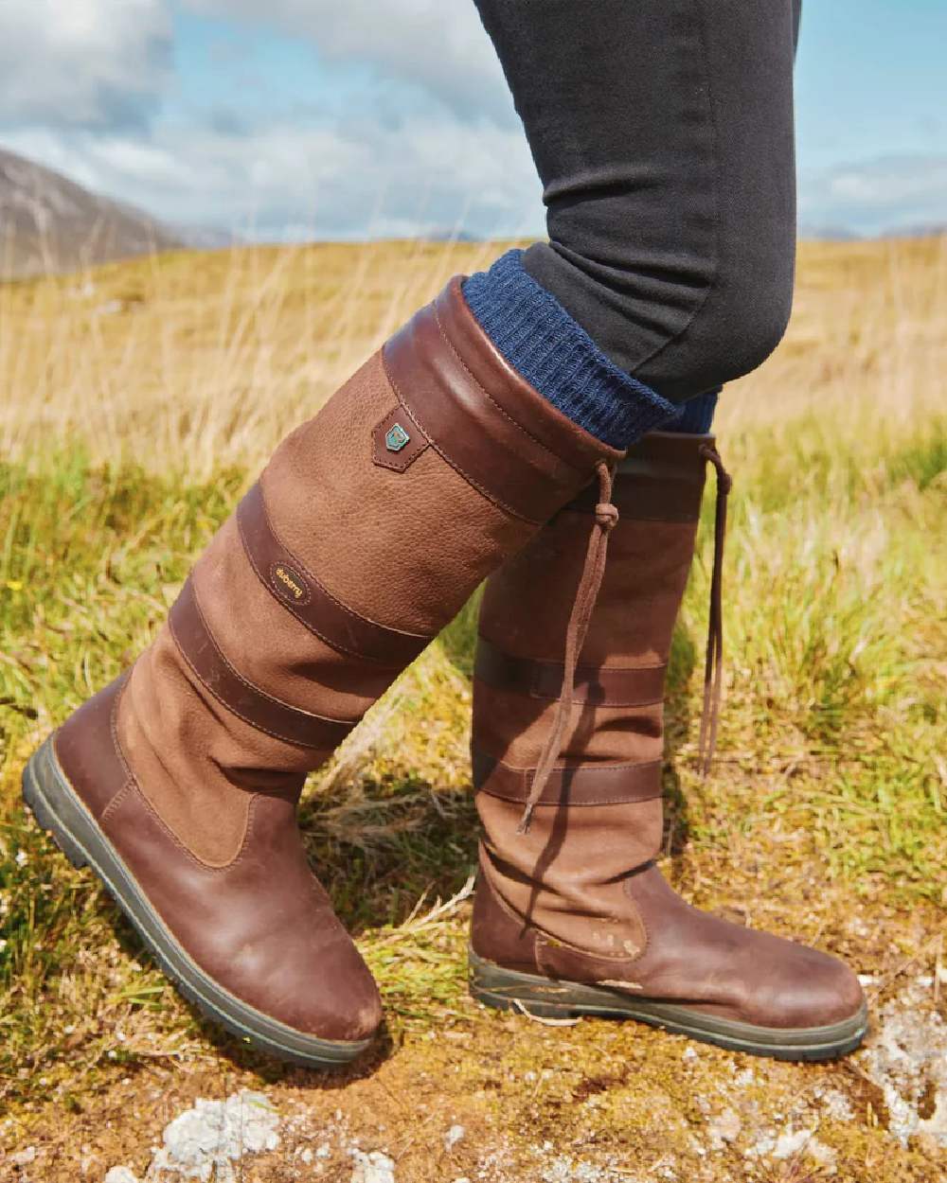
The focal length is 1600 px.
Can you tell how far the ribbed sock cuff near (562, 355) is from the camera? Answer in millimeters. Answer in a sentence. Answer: The ribbed sock cuff near (562, 355) has a depth from the camera of 932 millimetres.
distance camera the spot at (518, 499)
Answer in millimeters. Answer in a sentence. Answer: The spot at (518, 499) sits 963 millimetres from the camera.
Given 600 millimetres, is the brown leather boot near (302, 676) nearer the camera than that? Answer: nope
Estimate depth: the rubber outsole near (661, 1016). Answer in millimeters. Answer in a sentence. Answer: From the look of it, the rubber outsole near (661, 1016) is 1116 millimetres from the camera.
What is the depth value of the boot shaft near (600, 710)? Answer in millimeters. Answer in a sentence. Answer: From the look of it, the boot shaft near (600, 710) is 1107 millimetres from the camera.
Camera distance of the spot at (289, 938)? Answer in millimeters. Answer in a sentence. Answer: The distance between the lens and the spot at (289, 938) is 1034 millimetres.
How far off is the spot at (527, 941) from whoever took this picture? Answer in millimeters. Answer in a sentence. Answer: From the lens, the spot at (527, 941) is about 1126 millimetres away.
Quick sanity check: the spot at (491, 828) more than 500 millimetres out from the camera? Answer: yep
